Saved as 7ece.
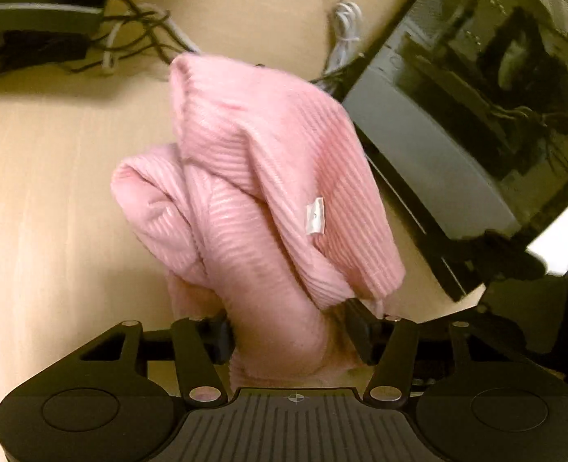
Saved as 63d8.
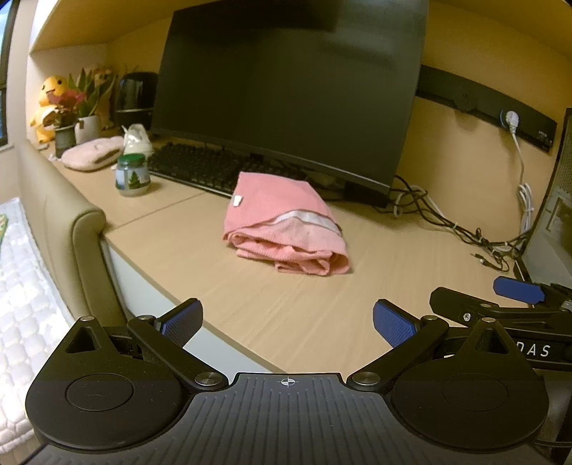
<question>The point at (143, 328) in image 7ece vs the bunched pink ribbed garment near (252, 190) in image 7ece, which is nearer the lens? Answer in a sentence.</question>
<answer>Checking the point at (143, 328) in image 7ece against the bunched pink ribbed garment near (252, 190) in image 7ece, the one with less depth is the bunched pink ribbed garment near (252, 190) in image 7ece.</answer>
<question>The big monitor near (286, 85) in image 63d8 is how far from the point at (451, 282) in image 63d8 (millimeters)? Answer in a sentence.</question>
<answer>In the real scene, the point at (451, 282) in image 63d8 and the big monitor near (286, 85) in image 63d8 are separated by 533 mm, point to point.</answer>
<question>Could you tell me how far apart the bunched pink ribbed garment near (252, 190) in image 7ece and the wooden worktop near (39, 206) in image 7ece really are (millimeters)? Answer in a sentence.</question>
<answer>The actual distance between the bunched pink ribbed garment near (252, 190) in image 7ece and the wooden worktop near (39, 206) in image 7ece is close to 167 mm.</answer>
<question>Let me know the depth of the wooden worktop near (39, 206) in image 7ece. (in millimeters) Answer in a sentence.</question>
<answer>The depth at the wooden worktop near (39, 206) in image 7ece is 167 mm.</answer>
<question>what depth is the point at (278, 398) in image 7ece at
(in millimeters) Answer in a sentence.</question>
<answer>The point at (278, 398) in image 7ece appears at a camera distance of 61 mm.</answer>
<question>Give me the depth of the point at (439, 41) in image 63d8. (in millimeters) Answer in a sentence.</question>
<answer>Seen from the camera, the point at (439, 41) in image 63d8 lies at a depth of 470 mm.</answer>
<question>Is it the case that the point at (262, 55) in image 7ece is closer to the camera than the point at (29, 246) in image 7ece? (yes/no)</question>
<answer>No.</answer>
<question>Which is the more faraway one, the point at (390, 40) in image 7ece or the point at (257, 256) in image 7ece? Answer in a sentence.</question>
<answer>Comparing the point at (257, 256) in image 7ece and the point at (390, 40) in image 7ece, the more distant object is the point at (390, 40) in image 7ece.</answer>
